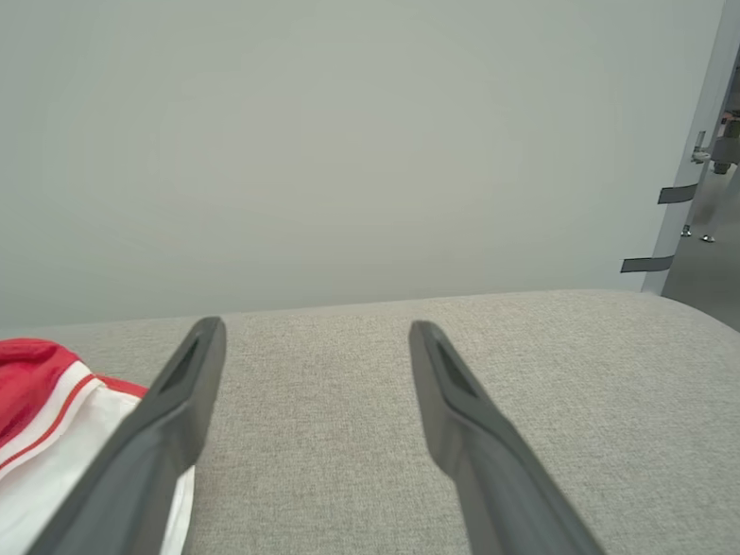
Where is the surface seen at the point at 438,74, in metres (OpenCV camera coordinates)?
(0.072, -0.219, 0.521)

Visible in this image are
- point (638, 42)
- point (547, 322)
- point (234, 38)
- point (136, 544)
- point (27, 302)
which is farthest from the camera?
point (27, 302)

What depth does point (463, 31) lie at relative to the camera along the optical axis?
1.652 ft

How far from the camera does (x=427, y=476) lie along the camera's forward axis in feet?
0.780

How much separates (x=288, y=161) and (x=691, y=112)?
18.00 inches

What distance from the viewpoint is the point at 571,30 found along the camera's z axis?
1.690 feet

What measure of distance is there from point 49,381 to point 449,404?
201 mm

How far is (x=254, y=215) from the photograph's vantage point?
0.572m

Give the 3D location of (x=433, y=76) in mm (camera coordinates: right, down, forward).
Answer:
(67, -217, 521)

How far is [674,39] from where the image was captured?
0.530 meters

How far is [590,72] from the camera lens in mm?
537

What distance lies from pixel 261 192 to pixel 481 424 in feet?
1.702

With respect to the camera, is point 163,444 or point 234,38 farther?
point 234,38

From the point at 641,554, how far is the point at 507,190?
44.6 centimetres

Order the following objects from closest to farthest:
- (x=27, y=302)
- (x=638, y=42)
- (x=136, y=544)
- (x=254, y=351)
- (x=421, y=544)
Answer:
(x=136, y=544), (x=421, y=544), (x=254, y=351), (x=638, y=42), (x=27, y=302)

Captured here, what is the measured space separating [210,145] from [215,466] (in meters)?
0.401

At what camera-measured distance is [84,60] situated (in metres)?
0.469

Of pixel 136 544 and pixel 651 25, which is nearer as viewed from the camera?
pixel 136 544

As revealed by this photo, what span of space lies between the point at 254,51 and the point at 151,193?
209 millimetres

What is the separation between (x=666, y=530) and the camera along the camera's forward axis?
0.722ft

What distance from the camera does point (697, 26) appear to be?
527 millimetres

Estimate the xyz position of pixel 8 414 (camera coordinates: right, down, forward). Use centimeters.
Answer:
(-16.3, 6.3, 18.6)

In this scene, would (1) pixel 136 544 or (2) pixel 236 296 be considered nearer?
(1) pixel 136 544
